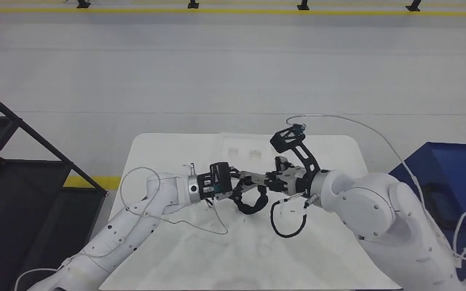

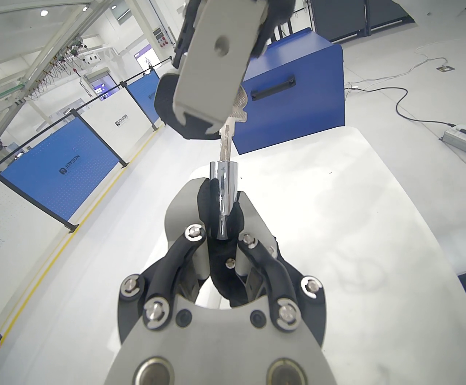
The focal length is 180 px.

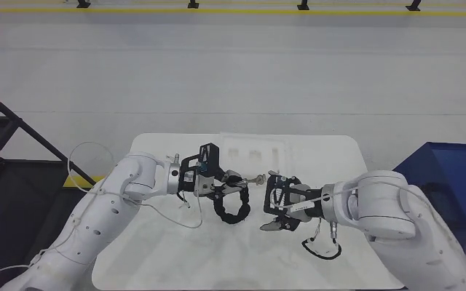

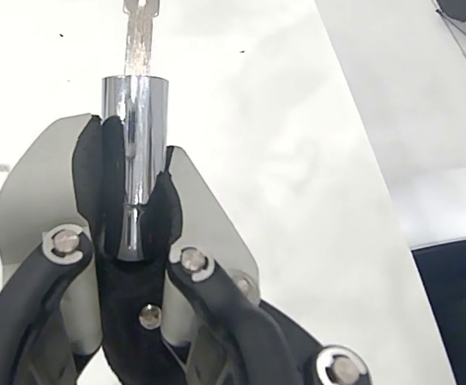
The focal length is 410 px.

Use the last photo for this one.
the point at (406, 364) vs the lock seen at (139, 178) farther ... The point at (406, 364).
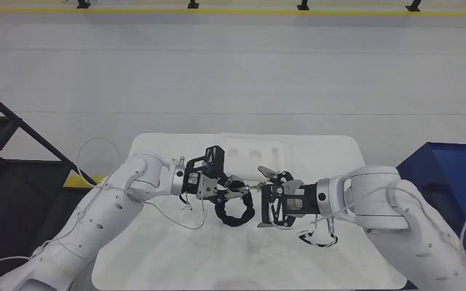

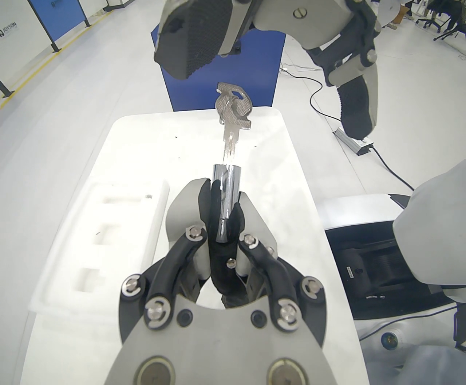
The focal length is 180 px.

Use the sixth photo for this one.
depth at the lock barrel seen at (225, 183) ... 0.11 m.
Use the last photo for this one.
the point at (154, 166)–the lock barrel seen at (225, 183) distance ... 0.44 m.
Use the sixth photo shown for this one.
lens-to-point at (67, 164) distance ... 1.34 m.
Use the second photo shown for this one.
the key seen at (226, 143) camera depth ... 0.11 m.
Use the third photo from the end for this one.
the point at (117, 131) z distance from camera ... 0.11 m.
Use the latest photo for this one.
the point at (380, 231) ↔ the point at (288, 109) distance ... 1.38 m.
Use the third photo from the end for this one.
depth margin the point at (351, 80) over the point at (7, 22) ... 0.83 m.
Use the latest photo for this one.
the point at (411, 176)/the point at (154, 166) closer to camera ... The point at (154, 166).
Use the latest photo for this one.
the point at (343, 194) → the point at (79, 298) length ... 1.36 m.
